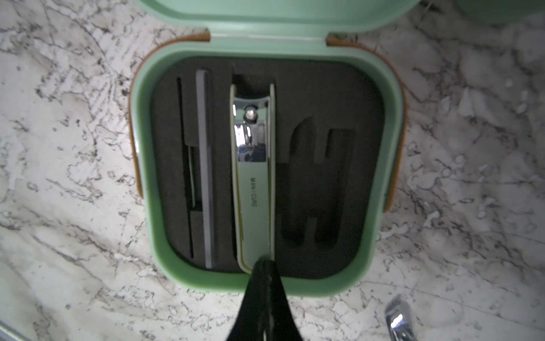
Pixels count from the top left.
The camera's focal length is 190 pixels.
<question>A vertical partition drawn in the image halfway between the big clipper at (x=255, y=191) and the black foam at (x=365, y=147) splits the picture in two. Which part holds the big clipper at (x=255, y=191): right or left?</question>
<answer>Left</answer>
<question>If the big clipper at (x=255, y=191) and the black foam at (x=365, y=147) were packed into a tray keeping their left-to-right order from the photo, which end would the big clipper at (x=255, y=191) go in, right or left?</question>
<answer>Left</answer>
